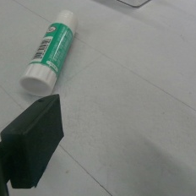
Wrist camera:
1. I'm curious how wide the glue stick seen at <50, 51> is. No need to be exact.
1 inch
